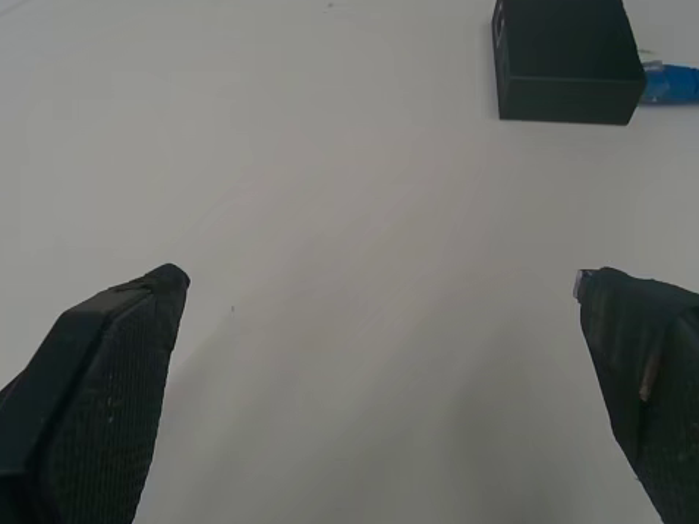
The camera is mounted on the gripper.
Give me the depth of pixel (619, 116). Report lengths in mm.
196 millimeters
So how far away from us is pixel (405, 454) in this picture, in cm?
13.8 centimeters
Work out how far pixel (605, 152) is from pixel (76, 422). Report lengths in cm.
18.2 centimeters
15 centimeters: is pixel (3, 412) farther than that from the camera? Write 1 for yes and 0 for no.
0
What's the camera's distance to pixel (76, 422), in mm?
62 millimeters
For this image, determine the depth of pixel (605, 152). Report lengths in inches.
7.6 inches
